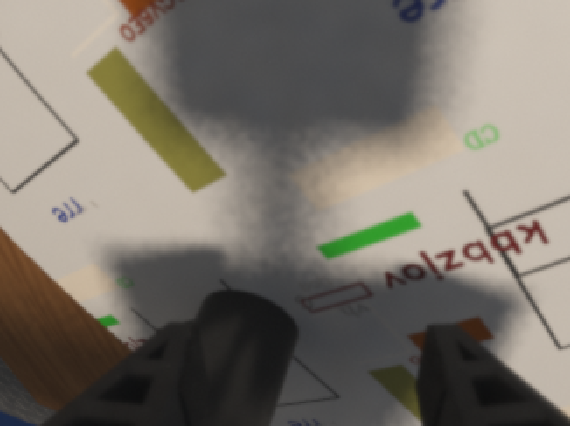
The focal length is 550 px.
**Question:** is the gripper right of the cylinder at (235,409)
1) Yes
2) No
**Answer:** 1

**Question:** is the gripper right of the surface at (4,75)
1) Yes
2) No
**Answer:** 1

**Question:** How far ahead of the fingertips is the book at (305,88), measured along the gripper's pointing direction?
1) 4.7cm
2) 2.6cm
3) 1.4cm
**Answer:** 2

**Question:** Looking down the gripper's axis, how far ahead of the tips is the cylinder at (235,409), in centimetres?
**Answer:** 0.9cm

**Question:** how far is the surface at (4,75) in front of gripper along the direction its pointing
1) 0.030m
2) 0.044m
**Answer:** 2

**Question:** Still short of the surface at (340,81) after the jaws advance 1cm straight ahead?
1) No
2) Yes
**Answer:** 2

